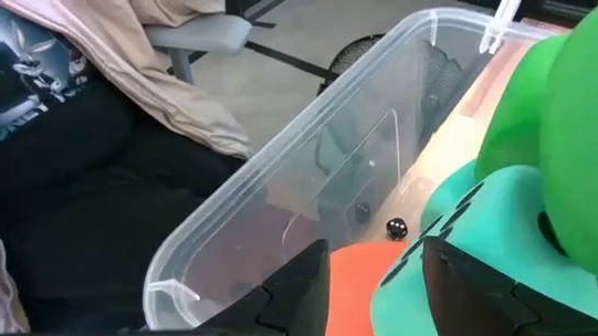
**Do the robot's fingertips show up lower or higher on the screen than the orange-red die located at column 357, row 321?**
Higher.

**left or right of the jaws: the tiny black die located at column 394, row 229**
Right.

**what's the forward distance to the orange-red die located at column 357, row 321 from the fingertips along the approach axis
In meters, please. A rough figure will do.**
0.06 meters.

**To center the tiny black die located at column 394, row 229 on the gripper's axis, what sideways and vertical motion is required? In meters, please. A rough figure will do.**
Right 0.03 meters; down 0.07 meters.

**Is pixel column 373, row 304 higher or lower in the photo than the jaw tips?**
Lower.

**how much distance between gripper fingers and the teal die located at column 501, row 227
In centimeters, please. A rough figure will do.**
4 centimeters.

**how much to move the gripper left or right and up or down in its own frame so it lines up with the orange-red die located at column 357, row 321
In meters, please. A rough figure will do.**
Left 0.01 meters; down 0.08 meters.

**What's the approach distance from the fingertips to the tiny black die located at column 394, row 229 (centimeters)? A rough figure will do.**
17 centimeters.

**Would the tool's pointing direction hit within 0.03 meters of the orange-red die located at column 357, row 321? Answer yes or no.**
No.

